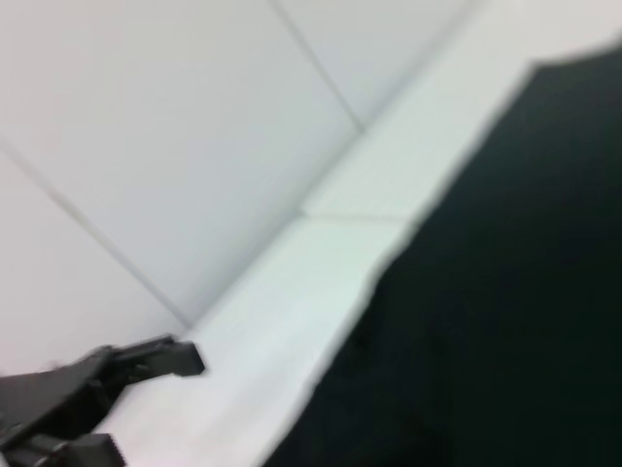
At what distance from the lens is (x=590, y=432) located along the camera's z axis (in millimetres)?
310

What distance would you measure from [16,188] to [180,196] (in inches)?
7.41

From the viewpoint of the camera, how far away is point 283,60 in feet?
2.688

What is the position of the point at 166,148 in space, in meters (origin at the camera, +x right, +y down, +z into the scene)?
(-0.189, -0.111, 0.746)

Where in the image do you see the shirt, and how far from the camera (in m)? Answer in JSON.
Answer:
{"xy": [505, 293], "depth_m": 0.425}

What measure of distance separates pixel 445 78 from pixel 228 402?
0.500 metres

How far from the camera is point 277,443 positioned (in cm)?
45.5

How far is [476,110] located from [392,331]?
31.2cm

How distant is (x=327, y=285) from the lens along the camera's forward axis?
0.589 meters

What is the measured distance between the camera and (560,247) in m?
0.426

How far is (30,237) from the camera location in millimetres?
679

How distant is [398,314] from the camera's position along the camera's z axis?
1.575 feet

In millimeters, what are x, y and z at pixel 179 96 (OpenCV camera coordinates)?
(-173, -176, 746)

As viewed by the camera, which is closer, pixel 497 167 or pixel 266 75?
pixel 497 167

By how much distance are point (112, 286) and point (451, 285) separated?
0.451 meters

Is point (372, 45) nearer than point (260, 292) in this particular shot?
No

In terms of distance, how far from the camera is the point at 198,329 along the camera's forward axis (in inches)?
27.32

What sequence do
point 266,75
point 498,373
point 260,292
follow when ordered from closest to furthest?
point 498,373 < point 260,292 < point 266,75
